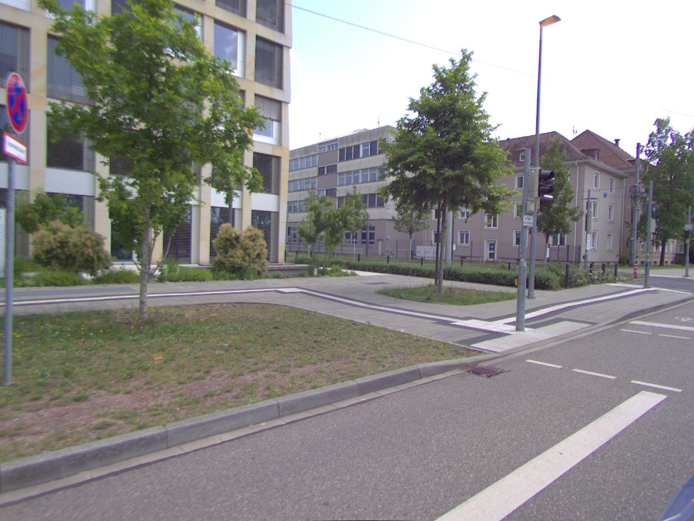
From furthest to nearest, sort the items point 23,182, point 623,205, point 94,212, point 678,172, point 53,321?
1. point 623,205
2. point 678,172
3. point 94,212
4. point 23,182
5. point 53,321

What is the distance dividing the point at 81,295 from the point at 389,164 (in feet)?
32.6

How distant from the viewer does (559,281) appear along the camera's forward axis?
1695 cm

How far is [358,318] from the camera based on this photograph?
8.99 metres

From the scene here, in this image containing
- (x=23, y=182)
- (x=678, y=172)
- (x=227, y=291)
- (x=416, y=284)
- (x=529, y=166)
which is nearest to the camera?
(x=227, y=291)

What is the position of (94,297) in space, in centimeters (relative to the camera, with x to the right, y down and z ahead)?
(-613, 86, 1077)

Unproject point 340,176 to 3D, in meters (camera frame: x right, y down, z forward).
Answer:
(-0.99, -13.14, 70.17)

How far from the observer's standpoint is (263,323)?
26.4 ft

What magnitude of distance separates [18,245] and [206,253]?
9097 millimetres

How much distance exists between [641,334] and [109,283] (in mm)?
13984

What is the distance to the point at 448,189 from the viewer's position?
1474 centimetres

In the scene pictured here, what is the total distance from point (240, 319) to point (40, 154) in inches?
759

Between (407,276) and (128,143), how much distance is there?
45.7 ft

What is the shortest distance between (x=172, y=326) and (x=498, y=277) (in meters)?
14.2

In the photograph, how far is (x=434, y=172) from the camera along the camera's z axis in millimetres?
13730

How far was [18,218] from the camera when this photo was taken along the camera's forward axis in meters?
21.2

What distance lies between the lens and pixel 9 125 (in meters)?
4.42

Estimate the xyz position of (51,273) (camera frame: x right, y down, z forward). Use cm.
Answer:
(-869, 36, 1307)

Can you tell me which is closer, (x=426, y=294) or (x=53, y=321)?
(x=53, y=321)

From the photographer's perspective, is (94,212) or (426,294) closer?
(426,294)

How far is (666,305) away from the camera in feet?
39.6

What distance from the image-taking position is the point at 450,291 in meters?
13.9

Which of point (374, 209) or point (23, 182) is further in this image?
point (374, 209)
